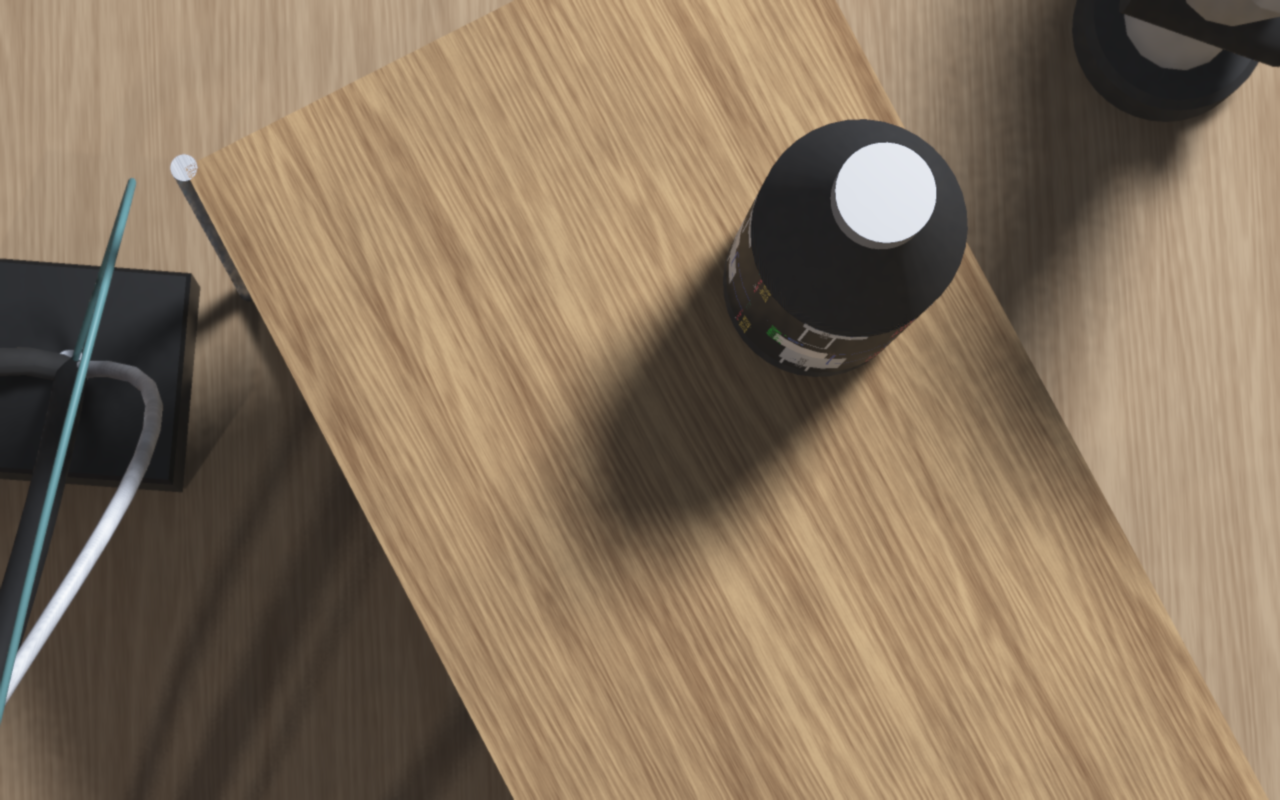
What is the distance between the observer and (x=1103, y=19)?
55.12 inches

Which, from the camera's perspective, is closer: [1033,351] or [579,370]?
[579,370]

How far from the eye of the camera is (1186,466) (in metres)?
1.42

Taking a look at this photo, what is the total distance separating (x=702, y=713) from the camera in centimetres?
108.1

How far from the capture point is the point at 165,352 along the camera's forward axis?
1349 millimetres

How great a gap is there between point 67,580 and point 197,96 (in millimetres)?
313

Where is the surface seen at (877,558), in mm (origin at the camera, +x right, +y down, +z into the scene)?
(84, 56, 1090)

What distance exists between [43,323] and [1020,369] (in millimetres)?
469

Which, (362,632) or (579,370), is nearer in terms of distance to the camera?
(579,370)

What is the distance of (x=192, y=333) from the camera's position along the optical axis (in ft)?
4.52

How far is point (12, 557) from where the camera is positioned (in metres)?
1.20

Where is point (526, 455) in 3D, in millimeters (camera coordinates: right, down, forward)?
(-40, 20, 1088)

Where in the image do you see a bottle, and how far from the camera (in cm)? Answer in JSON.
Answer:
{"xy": [844, 247], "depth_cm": 93.5}

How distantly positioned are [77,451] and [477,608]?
0.33m

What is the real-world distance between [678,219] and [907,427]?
110mm

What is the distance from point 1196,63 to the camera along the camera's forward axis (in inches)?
54.70

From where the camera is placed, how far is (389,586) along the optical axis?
1391 millimetres

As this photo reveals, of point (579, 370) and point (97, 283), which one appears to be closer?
point (579, 370)
